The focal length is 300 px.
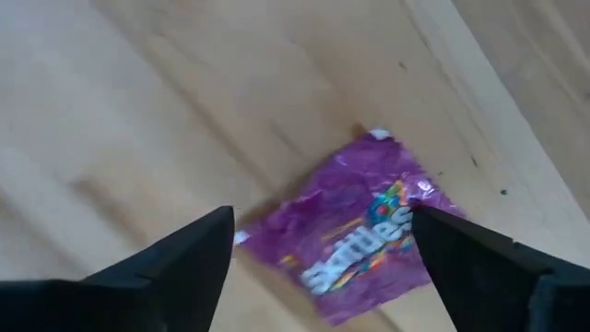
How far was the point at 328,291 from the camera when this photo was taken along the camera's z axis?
0.146m

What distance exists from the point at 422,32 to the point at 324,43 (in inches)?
1.30

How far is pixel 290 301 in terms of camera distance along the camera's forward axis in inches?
6.32

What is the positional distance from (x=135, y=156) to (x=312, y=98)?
0.090 metres

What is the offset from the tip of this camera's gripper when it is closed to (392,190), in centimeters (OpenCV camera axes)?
(2.6, -0.9, 1.2)

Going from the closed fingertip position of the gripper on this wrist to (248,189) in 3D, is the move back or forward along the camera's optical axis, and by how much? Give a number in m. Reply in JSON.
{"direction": "forward", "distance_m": 0.029}

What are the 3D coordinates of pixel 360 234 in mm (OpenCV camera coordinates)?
(26, 29, 130)

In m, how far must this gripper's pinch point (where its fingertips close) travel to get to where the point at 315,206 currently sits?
0.023

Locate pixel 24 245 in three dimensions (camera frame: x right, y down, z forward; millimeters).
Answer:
(-174, 49, 186)

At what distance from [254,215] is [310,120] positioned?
0.054 meters

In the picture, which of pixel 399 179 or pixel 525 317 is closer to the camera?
pixel 525 317

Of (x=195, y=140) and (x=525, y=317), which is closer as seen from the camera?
(x=525, y=317)

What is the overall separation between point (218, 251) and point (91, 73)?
0.102 metres

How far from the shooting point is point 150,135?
0.136 meters

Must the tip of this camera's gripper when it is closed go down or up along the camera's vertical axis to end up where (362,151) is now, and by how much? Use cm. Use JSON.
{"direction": "up", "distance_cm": 2.5}

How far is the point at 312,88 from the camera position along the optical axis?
114 millimetres

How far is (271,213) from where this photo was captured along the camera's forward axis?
0.139 m

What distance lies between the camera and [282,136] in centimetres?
12.4

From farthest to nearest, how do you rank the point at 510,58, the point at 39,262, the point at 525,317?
the point at 39,262, the point at 510,58, the point at 525,317

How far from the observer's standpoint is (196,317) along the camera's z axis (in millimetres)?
77

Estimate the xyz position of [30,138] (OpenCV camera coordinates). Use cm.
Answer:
(-13.8, -1.5, 15.1)

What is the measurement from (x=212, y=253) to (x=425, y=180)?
83mm

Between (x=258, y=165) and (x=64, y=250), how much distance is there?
0.145 m

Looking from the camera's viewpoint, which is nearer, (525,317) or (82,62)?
(525,317)

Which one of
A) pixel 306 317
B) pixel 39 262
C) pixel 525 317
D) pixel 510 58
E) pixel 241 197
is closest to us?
pixel 525 317

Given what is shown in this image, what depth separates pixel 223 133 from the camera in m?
0.129

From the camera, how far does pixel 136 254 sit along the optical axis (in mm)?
69
